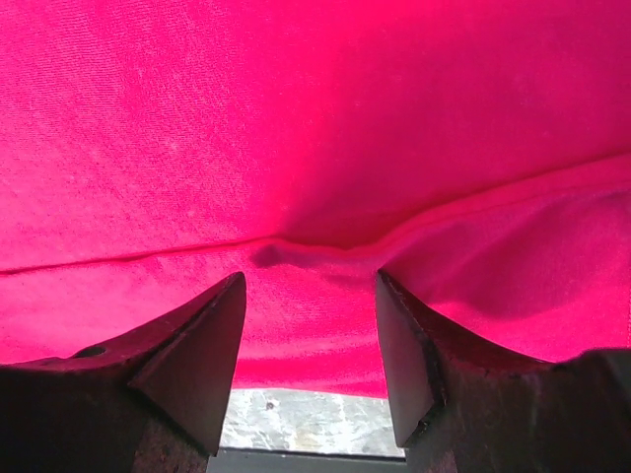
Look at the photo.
Tell me if the surface at 249,395 is beyond 60 cm from the camera.
[1] Yes
[2] No
[2] No
Estimate the camera's range to the surface at 472,19.
[1] 18 cm
[2] 4 cm
[3] 9 cm
[3] 9 cm
The hem at 311,325 vs the surface at 240,113: is the first one nearer the camera?
[1] No
[2] Yes
[1] No
Depth-wise, which is further back, the surface at 193,315 or the surface at 257,404?
[1] the surface at 257,404
[2] the surface at 193,315
[1] the surface at 257,404
